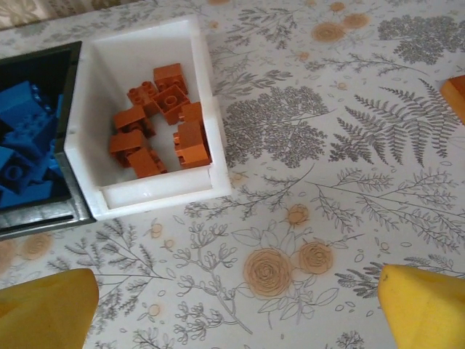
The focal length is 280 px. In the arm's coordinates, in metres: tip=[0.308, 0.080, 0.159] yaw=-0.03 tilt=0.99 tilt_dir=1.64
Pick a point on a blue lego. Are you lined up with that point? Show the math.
Blue lego: at (22, 99)
Going straight down, the gripper lands at: (266, 317)
Gap right in the picture: about -0.229 m
Gap up in the picture: about 0.199 m
Picture right, in the arm's axes = (cos(yaw), sin(yaw)) = (cos(-0.03), sin(-0.03)) = (1.000, -0.030)
Picture up, in the arm's axes = (-sin(yaw), cos(yaw)) = (0.030, 1.000)
Move = gap right * picture right + gap up * picture up = -0.229 * (1.000, -0.030) + 0.199 * (0.030, 1.000) = (-0.223, 0.206) m
Target = tip + move = (0.308, 0.080) + (-0.223, 0.206) = (0.085, 0.286) m
Length of the move = sqrt((-0.223)^2 + 0.206^2) = 0.304 m
Lined up (within 0.02 m)? 0.304 >= 0.02, so no
